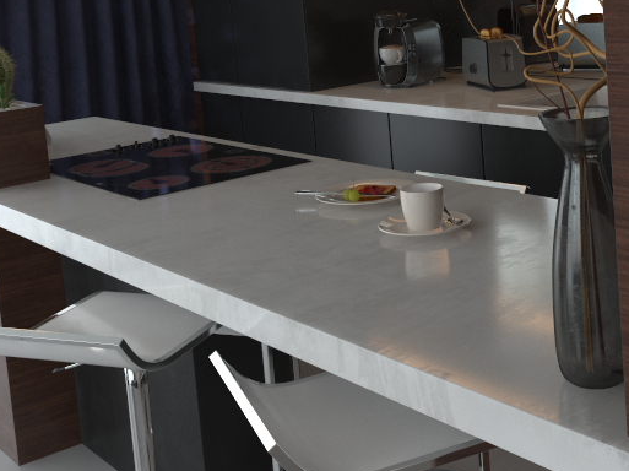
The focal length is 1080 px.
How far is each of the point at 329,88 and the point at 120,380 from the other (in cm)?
184

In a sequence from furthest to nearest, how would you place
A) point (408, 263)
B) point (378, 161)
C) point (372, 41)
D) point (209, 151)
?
point (372, 41) > point (378, 161) > point (209, 151) > point (408, 263)

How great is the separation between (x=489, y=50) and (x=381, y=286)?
2.21m

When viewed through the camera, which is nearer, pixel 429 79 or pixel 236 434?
pixel 236 434

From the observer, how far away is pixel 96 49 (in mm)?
4886

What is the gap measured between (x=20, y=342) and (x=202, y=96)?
126 inches

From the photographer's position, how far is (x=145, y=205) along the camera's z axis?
2.61 m

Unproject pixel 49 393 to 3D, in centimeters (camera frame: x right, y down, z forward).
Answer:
(-72, 42, 316)

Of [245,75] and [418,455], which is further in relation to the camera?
[245,75]

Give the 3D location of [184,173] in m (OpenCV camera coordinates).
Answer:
(-0.34, -0.17, 2.92)

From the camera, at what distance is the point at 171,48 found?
5039 millimetres

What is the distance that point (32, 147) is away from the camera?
9.87 feet

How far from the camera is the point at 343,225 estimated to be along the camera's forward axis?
88.5 inches

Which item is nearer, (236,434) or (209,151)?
(236,434)

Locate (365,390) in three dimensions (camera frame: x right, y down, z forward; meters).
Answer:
(0.08, 0.24, 1.75)

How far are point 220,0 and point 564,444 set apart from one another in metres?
3.80

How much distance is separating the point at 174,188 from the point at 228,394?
0.52 metres

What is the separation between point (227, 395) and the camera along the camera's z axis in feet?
8.53

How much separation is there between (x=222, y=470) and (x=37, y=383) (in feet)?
2.49

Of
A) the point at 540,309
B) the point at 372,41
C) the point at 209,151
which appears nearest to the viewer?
the point at 540,309

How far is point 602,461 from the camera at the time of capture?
1224 millimetres

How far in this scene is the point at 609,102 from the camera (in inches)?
44.4

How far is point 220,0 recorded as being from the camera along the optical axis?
478cm
